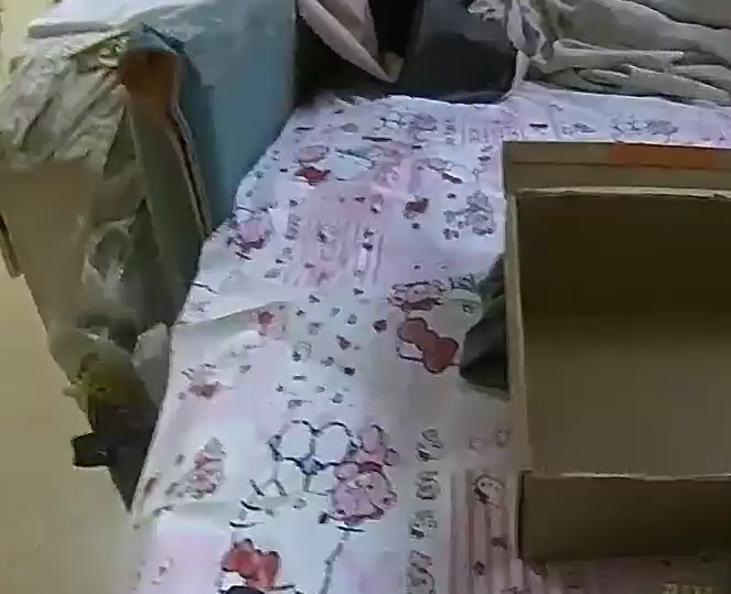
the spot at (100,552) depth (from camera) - 98.9 cm
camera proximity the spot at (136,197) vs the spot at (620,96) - the spot at (136,197)
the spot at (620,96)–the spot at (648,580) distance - 89.0 cm
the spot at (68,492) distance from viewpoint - 110.1 cm
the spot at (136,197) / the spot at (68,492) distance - 60.1 cm
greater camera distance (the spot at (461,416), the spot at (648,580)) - the spot at (461,416)
